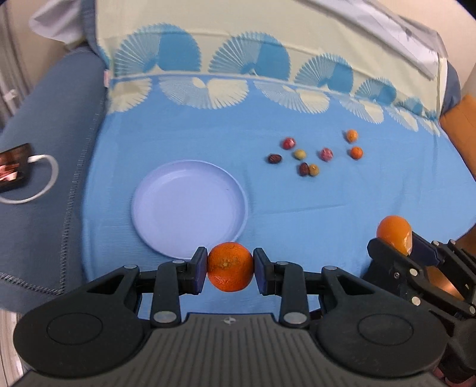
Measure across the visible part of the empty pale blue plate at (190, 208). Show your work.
Actual size: about 20.2 cm
Opposite edges: (134, 228), (240, 185)
Apparent size = sqrt((240 - 134)^2 + (228 - 185)^2) = 114 px
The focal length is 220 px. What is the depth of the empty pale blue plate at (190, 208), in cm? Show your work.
Distance = focal length * actual size / apparent size = 220 * 20.2 / 114 = 39.0 cm
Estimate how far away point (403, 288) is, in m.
0.107
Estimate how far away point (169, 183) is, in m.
0.407
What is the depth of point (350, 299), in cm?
6.5
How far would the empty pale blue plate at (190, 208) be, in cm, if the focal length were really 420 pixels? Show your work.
Distance = focal length * actual size / apparent size = 420 * 20.2 / 114 = 74.4 cm
